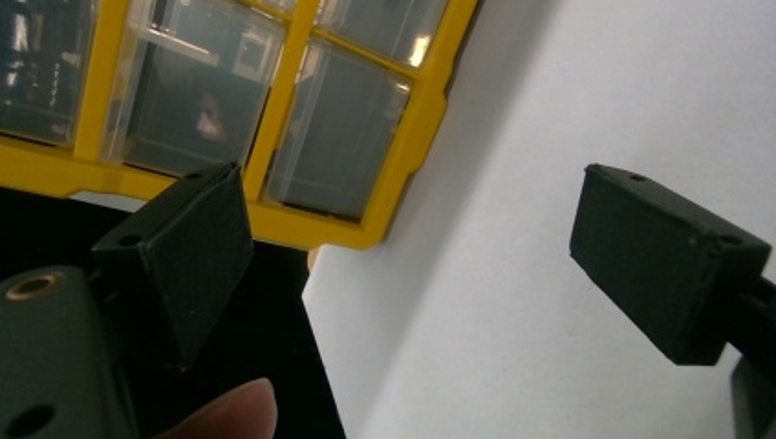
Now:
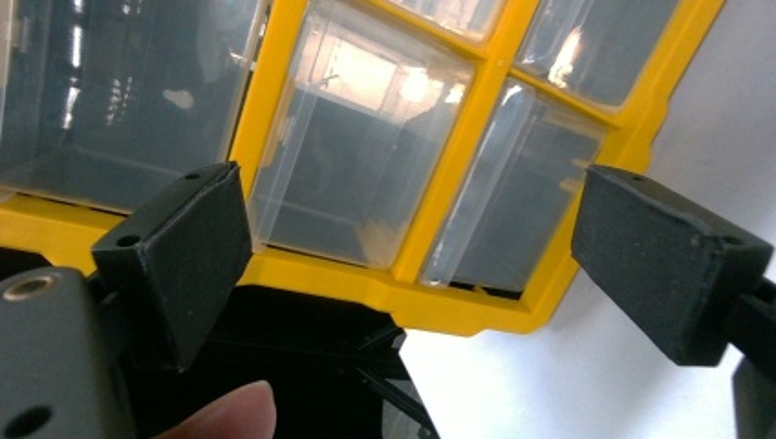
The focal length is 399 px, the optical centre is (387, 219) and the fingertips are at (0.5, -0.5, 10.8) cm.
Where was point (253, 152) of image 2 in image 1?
[104, 86]
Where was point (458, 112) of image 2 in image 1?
[276, 63]
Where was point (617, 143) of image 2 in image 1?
[418, 91]
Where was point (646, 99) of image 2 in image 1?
[435, 57]
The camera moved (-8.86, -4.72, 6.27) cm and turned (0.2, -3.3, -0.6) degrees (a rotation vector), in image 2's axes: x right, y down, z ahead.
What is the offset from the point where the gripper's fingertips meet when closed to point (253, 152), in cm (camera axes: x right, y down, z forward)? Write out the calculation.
Same point in image 1: (104, 86)
Lens distortion: small
Corrected for the turn = (104, 86) rotated by (-0.2, 3.3, 0.6) degrees = (139, 90)
Shift in x = 139 - 253 = -114 px
Pixels from centre = 139 - 387 = -248 px
Depth = (focal length * move right - pixels from centre * move ahead) / shift = (399 * (-8.86) - (-248) * 6.27) / (-114) = (-3535.14 - (-1554.96)) / (-114) = -1980.18 / (-114) = 17.4 cm
Right of the camera = (x - centre x) * depth / focal length = (253 - 387) * 17.4 / 399 = -5.8 cm
Down from the camera = (y - centre y) * depth / focal length = (152 - 219) * 17.4 / 399 = -2.9 cm
From the fingertips = (right, down, depth) - fingertips = (-5.8, -2.9, 17.4) - (0.5, -0.5, 10.8) = (-6.3, -2.4, 6.6) cm
Between the fingers? no
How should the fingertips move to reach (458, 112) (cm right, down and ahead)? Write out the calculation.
Same point in image 1: (276, 63)
Lens distortion: small
Corrected for the turn = (276, 63) rotated by (-0.2, 3.3, 0.6) degrees = (302, 66)
Shift in x = 302 - 458 = -156 px
Pixels from centre = 302 - 387 = -85 px
Depth = (focal length * move right - pixels from centre * move ahead) / shift = (399 * (-8.86) - (-85) * 6.27) / (-156) = (-3535.14 - (-532.95)) / (-156) = -3002.19 / (-156) = 19.2 cm
Right of the camera = (x - centre x) * depth / focal length = (458 - 387) * 19.2 / 399 = 3.4 cm
Down from the camera = (y - centre y) * depth / focal length = (112 - 219) * 19.2 / 399 = -5.1 cm
From the fingertips = (right, down, depth) - fingertips = (3.4, -5.1, 19.2) - (0.5, -0.5, 10.8) = (2.9, -4.6, 8.4) cm
Between the fingers? no
